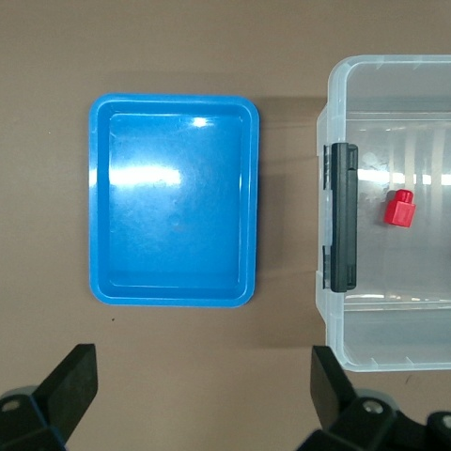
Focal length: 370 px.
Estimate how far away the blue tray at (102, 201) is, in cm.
58.1
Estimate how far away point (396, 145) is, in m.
0.595
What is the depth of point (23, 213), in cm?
59.5
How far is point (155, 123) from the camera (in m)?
0.587
